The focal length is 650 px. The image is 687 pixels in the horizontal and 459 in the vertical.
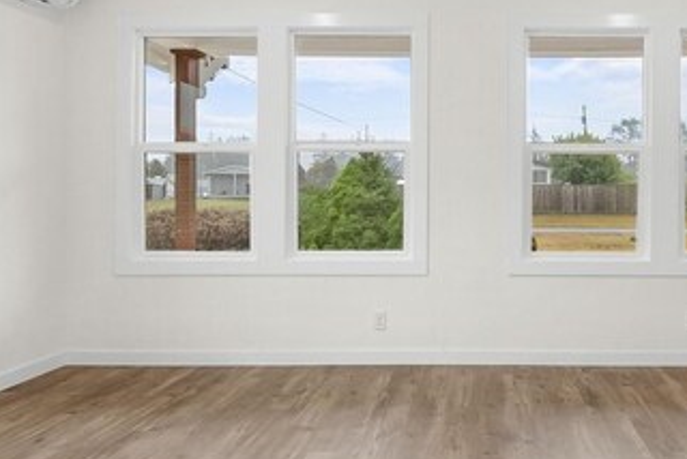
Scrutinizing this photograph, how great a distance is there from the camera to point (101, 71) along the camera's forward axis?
4.75m

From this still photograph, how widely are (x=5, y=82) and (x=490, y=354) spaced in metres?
3.39

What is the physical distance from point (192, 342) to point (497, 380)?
2062 mm

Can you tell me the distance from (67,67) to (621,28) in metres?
3.72

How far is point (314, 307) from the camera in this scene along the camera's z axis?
455 centimetres

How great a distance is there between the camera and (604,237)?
4240 millimetres

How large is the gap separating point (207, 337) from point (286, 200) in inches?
41.5

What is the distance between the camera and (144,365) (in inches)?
187

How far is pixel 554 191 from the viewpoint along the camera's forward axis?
432 centimetres

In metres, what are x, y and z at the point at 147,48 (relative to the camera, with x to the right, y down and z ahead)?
(-1.30, -1.26, 4.81)

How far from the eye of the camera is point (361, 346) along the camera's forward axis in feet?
14.7

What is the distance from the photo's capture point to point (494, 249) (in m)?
4.28

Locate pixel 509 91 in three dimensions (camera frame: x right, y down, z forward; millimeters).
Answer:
(1114, -923, 4181)

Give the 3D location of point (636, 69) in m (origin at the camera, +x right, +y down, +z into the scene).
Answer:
(2.02, -1.10, 4.16)

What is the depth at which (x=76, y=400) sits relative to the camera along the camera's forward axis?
161 inches

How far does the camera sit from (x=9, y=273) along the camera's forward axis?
4.42 meters

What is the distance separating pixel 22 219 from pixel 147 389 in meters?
1.31

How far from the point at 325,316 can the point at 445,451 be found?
68.5 inches
